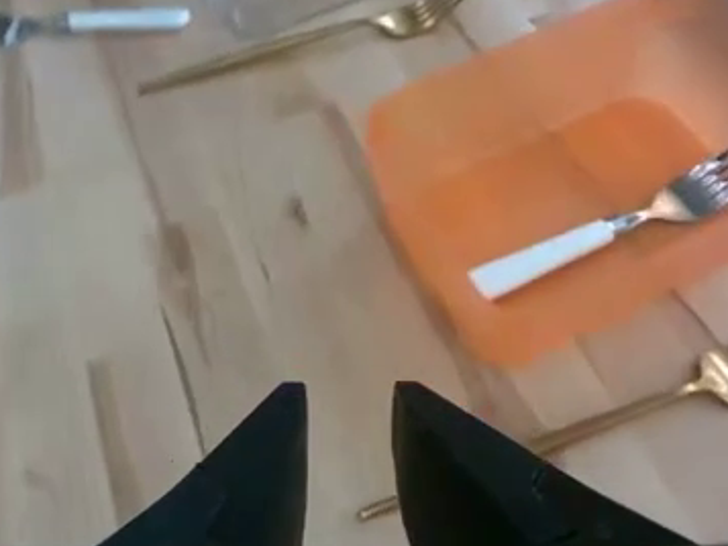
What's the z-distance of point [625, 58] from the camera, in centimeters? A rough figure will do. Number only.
36
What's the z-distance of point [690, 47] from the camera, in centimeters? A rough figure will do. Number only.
35
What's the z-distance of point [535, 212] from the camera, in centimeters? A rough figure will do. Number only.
35
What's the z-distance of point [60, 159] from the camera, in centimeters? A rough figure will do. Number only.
39
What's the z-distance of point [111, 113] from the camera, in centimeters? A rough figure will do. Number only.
41
